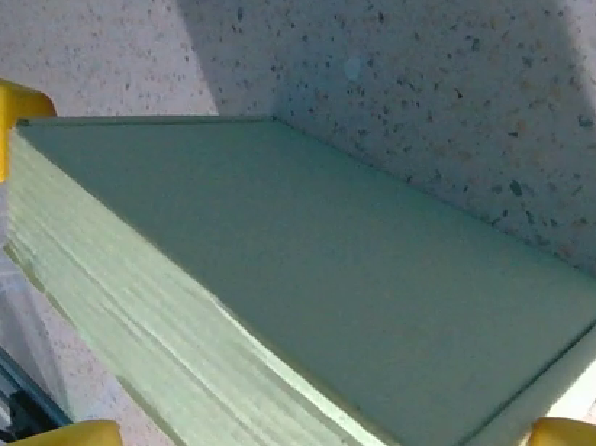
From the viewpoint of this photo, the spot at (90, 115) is 33.7 centimeters away.
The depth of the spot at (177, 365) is 11.8 centimeters.
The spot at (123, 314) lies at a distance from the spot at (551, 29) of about 13.4 centimeters.
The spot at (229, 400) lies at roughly 10.7 centimeters from the camera.
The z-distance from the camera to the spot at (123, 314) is 12.9 centimeters.
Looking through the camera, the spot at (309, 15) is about 21.2 centimeters away.
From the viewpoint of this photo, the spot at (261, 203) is 14.8 centimeters away.
